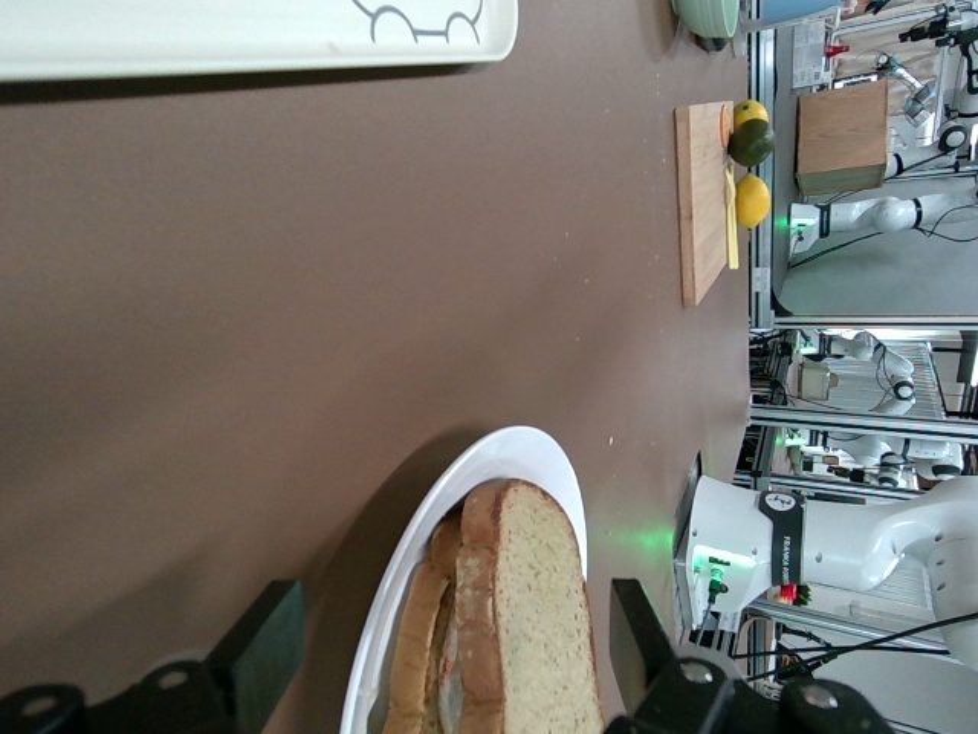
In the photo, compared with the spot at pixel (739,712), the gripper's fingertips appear higher.
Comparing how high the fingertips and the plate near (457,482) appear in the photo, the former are lower.
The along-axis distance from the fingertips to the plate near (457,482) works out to 9.6 centimetres.
